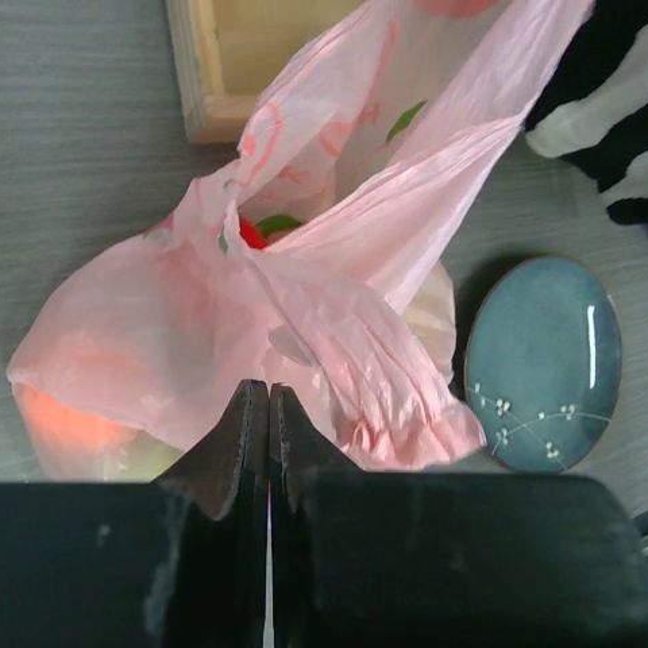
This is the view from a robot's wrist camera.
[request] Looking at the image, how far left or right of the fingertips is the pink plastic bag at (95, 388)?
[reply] 3.8 inches left
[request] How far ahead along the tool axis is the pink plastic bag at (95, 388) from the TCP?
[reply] 3.1 inches
